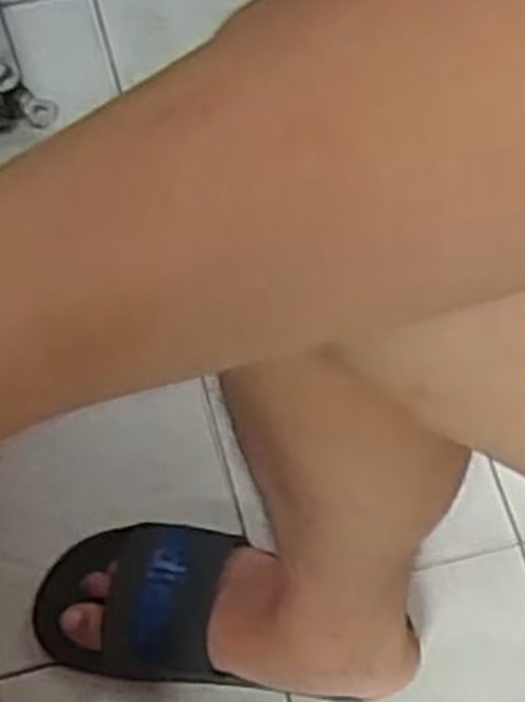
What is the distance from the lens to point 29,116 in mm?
862

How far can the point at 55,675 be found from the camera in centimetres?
68.9

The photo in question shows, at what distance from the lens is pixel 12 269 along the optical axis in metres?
0.177

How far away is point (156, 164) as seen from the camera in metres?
0.194

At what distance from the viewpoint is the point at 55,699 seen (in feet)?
2.242

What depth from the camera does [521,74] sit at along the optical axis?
0.204 meters

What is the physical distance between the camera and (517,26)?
0.206 m

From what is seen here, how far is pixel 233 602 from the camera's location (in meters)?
0.641

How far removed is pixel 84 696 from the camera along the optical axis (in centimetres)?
68.6
